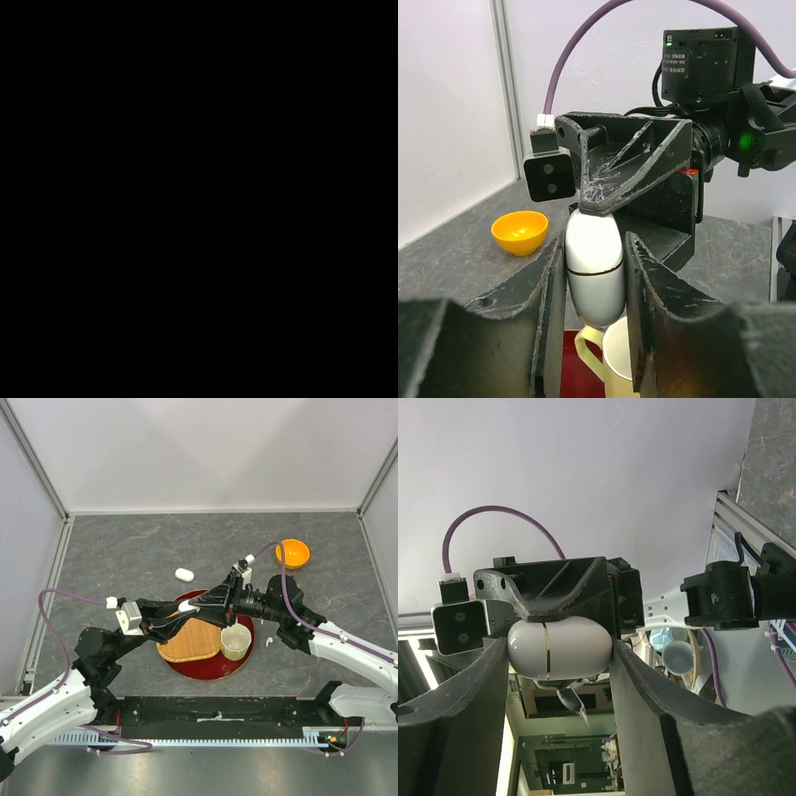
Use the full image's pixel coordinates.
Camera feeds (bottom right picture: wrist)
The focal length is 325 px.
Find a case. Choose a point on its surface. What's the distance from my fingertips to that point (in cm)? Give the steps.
Where the fingertips would meet: at (562, 643), depth ≈ 14.9 cm
Case: at (558, 644), depth ≈ 13.2 cm
Forward = object depth - fingertip depth = 13.2 - 14.9 = -1.7 cm
Right of the fingertips ≈ -0.1 cm
Down from the fingertips ≈ -0.2 cm
Total distance = √(forward² + right² + down²) = √((-1.7)² + (-0.1)² + (-0.2)²) = 1.7 cm
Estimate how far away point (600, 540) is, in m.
0.73
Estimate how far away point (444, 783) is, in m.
0.07
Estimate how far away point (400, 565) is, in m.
0.76
